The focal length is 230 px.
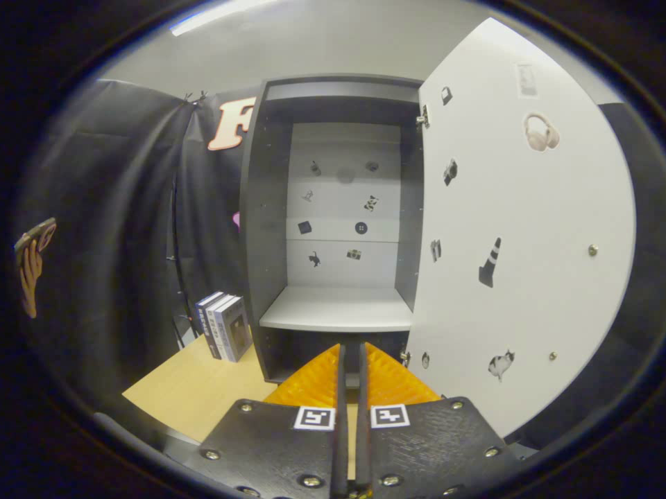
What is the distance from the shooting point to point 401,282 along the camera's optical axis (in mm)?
586

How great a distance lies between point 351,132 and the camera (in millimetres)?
610

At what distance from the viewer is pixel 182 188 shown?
808mm

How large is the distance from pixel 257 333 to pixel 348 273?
0.352 meters

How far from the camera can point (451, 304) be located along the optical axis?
10.91 inches

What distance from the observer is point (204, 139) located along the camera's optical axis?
759 millimetres

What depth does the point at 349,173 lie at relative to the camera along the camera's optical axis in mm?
636

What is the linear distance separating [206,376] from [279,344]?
34.8cm

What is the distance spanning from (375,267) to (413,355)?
1.105 feet

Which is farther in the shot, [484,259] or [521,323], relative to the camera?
[484,259]

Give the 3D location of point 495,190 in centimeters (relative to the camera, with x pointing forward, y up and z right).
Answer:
(18.3, 7.2, 16.4)

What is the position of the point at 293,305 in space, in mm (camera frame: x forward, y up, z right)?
(529, -153, -98)

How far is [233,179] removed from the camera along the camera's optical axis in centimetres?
81.9

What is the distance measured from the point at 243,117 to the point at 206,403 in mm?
1169

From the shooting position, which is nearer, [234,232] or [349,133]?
[349,133]

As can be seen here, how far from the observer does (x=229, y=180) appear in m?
0.819

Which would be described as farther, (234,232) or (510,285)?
(234,232)
